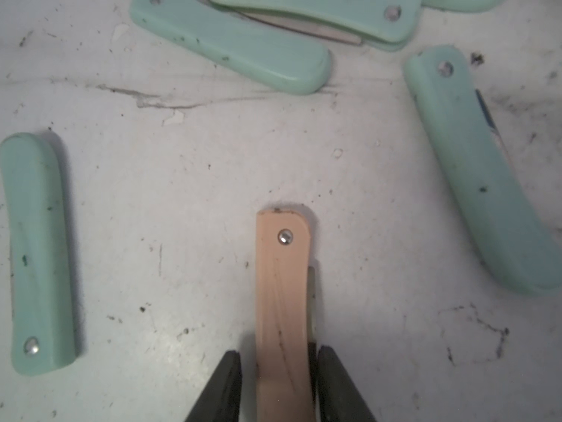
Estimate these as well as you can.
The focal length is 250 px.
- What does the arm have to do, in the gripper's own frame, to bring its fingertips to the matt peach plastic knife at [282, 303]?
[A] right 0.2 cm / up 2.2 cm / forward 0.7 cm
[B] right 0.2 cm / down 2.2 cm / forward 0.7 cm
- A
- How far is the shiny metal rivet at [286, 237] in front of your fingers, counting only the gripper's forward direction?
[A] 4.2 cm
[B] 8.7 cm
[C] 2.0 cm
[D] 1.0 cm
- C
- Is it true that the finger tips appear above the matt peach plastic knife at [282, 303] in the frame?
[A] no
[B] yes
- A
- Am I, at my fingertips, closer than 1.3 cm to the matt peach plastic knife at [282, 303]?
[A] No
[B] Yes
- A
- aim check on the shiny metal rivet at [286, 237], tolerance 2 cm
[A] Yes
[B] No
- B
